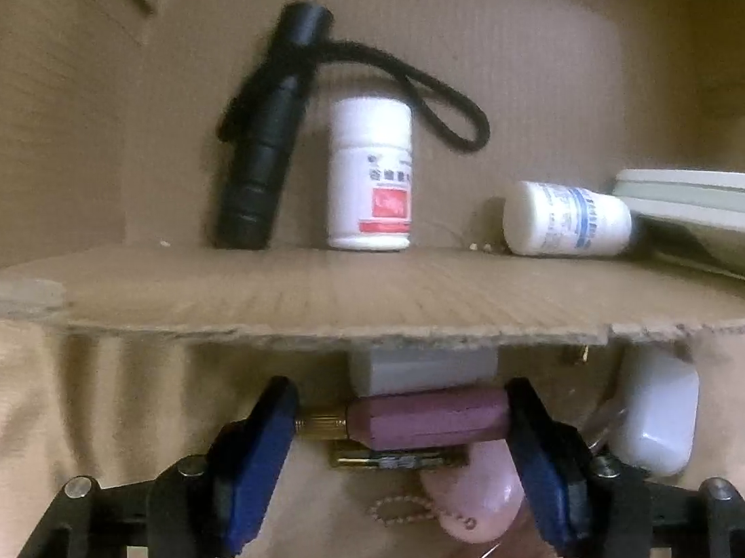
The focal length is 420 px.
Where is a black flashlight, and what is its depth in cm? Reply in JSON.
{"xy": [269, 132], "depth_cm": 12.2}
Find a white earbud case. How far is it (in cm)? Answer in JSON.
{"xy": [655, 417], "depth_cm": 13.3}
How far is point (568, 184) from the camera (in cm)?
16.0
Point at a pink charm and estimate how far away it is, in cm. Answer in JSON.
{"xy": [472, 498], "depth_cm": 12.0}
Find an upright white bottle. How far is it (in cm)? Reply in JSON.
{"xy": [372, 176], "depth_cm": 12.3}
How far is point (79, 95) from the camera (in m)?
0.087
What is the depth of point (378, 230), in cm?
12.5
